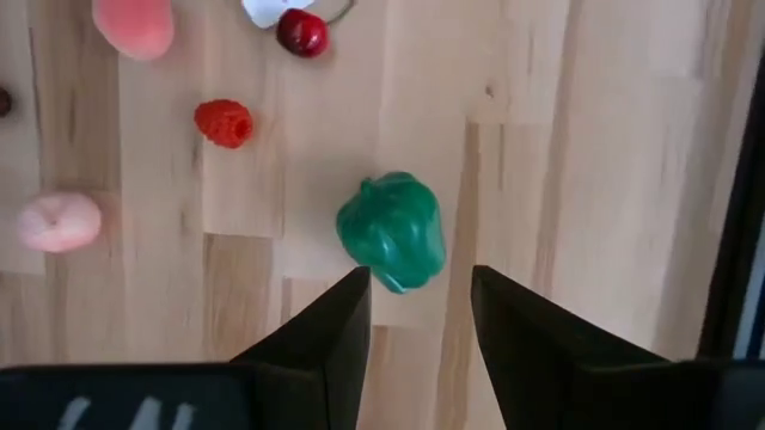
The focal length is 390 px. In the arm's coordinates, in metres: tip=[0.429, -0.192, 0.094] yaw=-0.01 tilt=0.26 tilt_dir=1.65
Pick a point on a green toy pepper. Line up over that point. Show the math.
Green toy pepper: pixel (389, 219)
Spot straight below the gripper: (418, 245)
Error right in the image ≈ -0.012 m
Error up in the image ≈ 0.011 m
Image right, in the arm's axes = (cos(yaw), sin(yaw)) = (cos(-0.01), sin(-0.01)) = (1.000, -0.010)
Image up, in the arm's axes = (-sin(yaw), cos(yaw)) = (0.010, 1.000)
Move = error right * image right + error up * image up = -0.012 * (1.000, -0.010) + 0.011 * (0.010, 1.000) = (-0.012, 0.011) m
New position = tip + move = (0.429, -0.192) + (-0.012, 0.011) = (0.417, -0.181) m
Length of the move = sqrt((-0.012)^2 + 0.011^2) = 0.016 m
Lined up already (within 0.02 m)? 0.016 < 0.02, so yes
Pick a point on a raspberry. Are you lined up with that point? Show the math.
Raspberry: pixel (221, 115)
Spot straight below the gripper: (418, 245)
Error right in the image ≈ -0.091 m
Error up in the image ≈ 0.057 m
Image right, in the arm's axes = (cos(yaw), sin(yaw)) = (cos(-0.01), sin(-0.01)) = (1.000, -0.010)
Image up, in the arm's axes = (-sin(yaw), cos(yaw)) = (0.010, 1.000)
Move = error right * image right + error up * image up = -0.091 * (1.000, -0.010) + 0.057 * (0.010, 1.000) = (-0.090, 0.058) m
New position = tip + move = (0.429, -0.192) + (-0.090, 0.058) = (0.339, -0.134) m
Length of the move = sqrt((-0.090)^2 + 0.058^2) = 0.107 m
Lined up (within 0.02 m)? 0.107 >= 0.02, so no
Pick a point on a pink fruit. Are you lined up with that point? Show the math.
Pink fruit: pixel (60, 219)
Spot straight below the gripper: (418, 245)
Error right in the image ≈ -0.170 m
Error up in the image ≈ 0.008 m
Image right, in the arm's axes = (cos(yaw), sin(yaw)) = (cos(-0.01), sin(-0.01)) = (1.000, -0.010)
Image up, in the arm's axes = (-sin(yaw), cos(yaw)) = (0.010, 1.000)
Move = error right * image right + error up * image up = -0.170 * (1.000, -0.010) + 0.008 * (0.010, 1.000) = (-0.170, 0.010) m
New position = tip + move = (0.429, -0.192) + (-0.170, 0.010) = (0.259, -0.182) m
Length of the move = sqrt((-0.170)^2 + 0.010^2) = 0.170 m
Lined up (within 0.02 m)? 0.170 >= 0.02, so no
